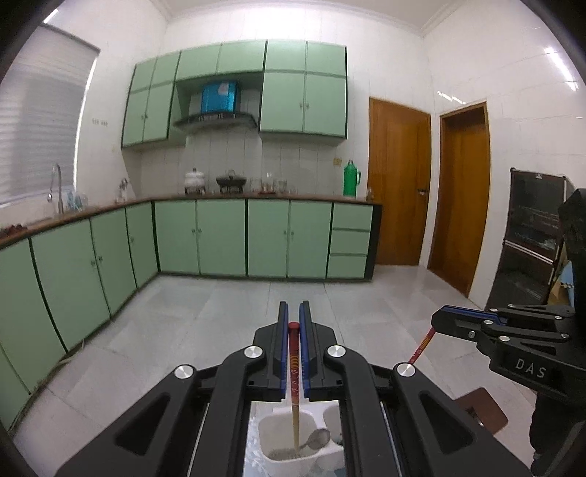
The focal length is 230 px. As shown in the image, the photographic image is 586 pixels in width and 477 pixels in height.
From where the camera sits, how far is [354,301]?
1.77m

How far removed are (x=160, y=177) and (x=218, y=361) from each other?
219.8 cm

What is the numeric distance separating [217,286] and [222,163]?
1316 millimetres

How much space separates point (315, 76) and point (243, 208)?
140.3 cm

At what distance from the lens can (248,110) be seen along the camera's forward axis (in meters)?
2.09

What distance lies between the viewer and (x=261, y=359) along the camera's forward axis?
7.5 centimetres

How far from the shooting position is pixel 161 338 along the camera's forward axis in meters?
1.14

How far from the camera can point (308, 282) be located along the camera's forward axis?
209.9 centimetres

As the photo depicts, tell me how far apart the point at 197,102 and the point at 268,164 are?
1.18 metres

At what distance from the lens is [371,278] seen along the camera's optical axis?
2.10m

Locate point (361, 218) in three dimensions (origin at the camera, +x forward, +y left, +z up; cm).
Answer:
(191.7, -60.7, 27.7)

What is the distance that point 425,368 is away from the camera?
0.99 m

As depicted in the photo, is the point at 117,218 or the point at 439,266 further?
the point at 439,266

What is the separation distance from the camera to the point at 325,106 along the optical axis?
170.7 cm

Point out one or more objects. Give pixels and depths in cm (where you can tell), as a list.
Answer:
- metal spoon (317,438): 18.8 cm
- white plastic utensil holder (282,436): 20.6 cm
- red-topped patterned wooden chopstick (295,371)

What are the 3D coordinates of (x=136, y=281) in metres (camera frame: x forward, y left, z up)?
(1.565, 1.329, -0.276)

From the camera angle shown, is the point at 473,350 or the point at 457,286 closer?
the point at 473,350
